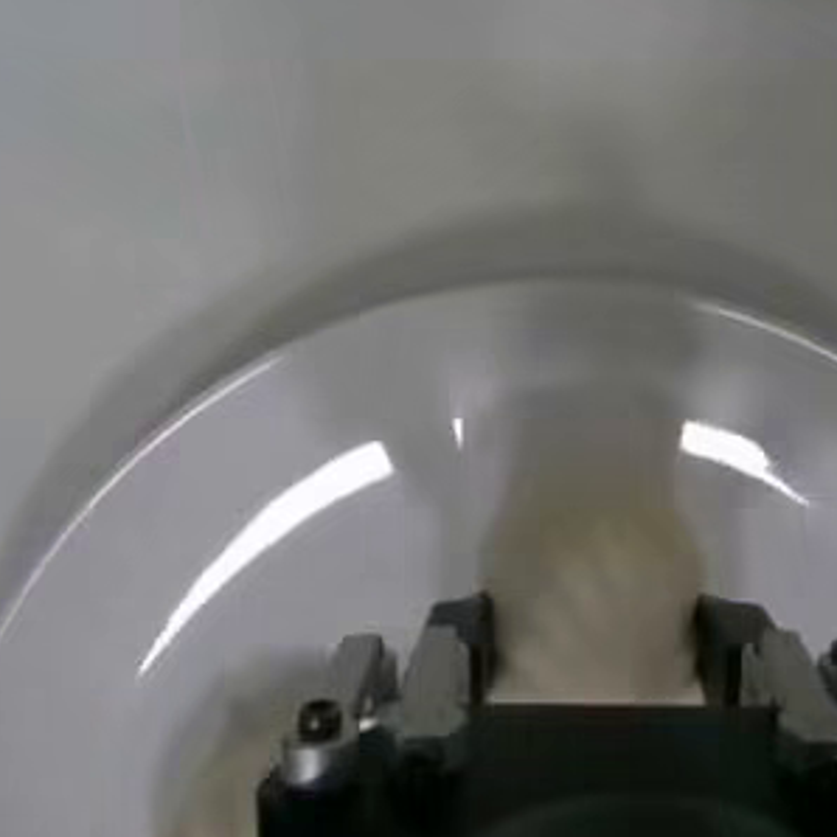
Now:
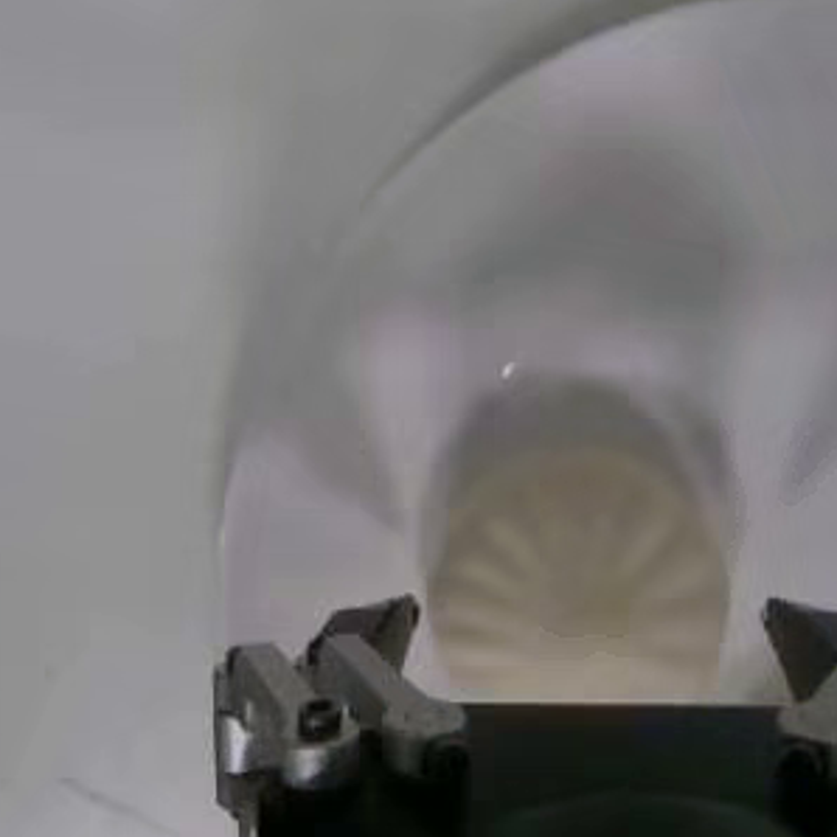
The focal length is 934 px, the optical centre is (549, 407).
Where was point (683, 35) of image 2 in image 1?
[413, 316]
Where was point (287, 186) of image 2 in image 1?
[34, 457]
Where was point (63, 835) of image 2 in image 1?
out of view
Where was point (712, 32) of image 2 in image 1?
[441, 312]
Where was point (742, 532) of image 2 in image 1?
hidden
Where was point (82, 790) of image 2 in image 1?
out of view
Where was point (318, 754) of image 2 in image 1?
on the gripper
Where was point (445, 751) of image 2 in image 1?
on the gripper
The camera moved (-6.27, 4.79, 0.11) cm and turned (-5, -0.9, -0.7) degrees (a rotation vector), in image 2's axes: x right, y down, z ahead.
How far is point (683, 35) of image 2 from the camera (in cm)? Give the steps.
Same point in image 1: (413, 316)
Lens distortion: small
Without the rotation = (413, 316) rotated by (5, 0.9, 0.7) degrees = (428, 231)
Parallax in x = 428 − 683 = -255 px
Pixels from centre = 428 − 549 = -121 px
Depth = (focal length × move right − pixels from centre × move ahead) ÷ parallax = (934 × (-6.27) − (-121) × 0.11) ÷ (-255) = (-5856.18 − (-13.31)) ÷ (-255) = -5842.87 ÷ (-255) = 22.9 cm
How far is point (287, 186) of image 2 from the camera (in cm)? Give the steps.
Same point in image 1: (34, 457)
Lens distortion: small
Without the rotation = (34, 457) rotated by (5, 0.9, 0.7) degrees = (53, 369)
Parallax in x = 53 − 287 = -234 px
Pixels from centre = 53 − 549 = -496 px
Depth = (focal length × move right − pixels from centre × move ahead) ÷ parallax = (934 × (-6.27) − (-496) × 0.11) ÷ (-234) = (-5856.18 − (-54.56)) ÷ (-234) = -5801.62 ÷ (-234) = 24.8 cm
